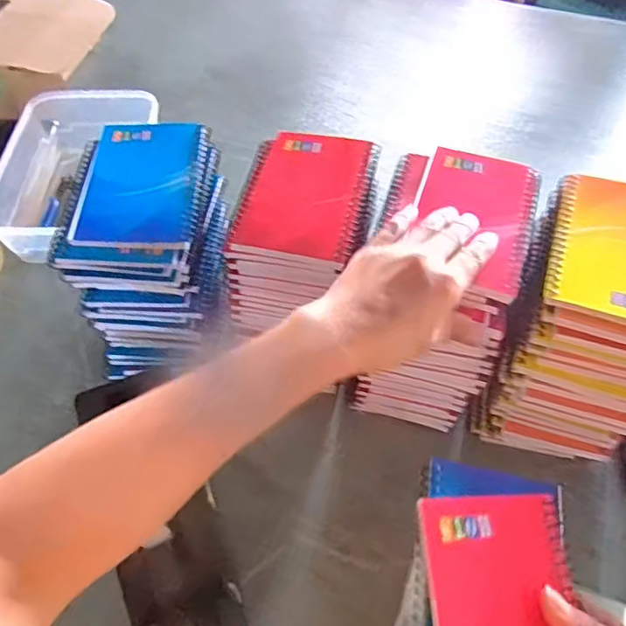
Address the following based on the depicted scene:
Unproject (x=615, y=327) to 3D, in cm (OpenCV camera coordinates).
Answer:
(19.1, 0.9, 36.5)

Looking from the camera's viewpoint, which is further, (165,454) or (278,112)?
(278,112)

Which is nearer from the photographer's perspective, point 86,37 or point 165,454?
point 165,454

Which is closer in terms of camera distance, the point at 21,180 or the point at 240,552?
the point at 240,552

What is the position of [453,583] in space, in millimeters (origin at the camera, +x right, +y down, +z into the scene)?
(73, 140, 299)

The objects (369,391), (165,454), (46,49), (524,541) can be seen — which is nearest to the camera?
(165,454)

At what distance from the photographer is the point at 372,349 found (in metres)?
0.321

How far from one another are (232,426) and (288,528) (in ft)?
0.696

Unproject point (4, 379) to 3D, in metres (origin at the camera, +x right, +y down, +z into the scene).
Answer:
(-0.297, 0.064, 0.555)

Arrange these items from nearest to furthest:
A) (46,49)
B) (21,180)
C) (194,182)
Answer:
1. (194,182)
2. (21,180)
3. (46,49)

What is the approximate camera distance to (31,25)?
83.1cm

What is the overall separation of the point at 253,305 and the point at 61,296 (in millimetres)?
233

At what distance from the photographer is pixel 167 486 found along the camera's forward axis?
0.285 meters

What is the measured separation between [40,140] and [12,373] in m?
0.308

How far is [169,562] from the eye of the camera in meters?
0.399

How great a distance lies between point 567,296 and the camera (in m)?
0.369

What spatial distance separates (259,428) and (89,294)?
9.26 inches

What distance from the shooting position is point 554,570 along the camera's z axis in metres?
0.312

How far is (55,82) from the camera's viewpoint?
787mm

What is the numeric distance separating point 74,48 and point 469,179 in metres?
0.663

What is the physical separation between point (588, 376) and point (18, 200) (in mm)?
610

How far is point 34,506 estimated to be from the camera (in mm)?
256

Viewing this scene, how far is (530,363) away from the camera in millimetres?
393
